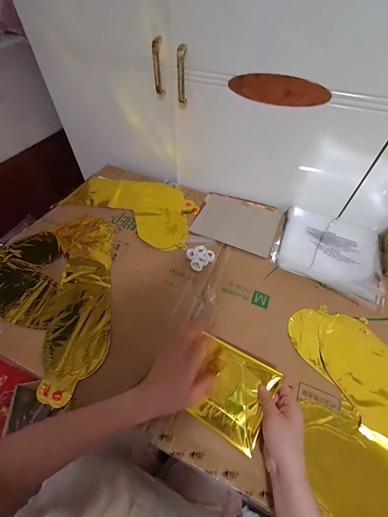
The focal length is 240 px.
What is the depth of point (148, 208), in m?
0.656
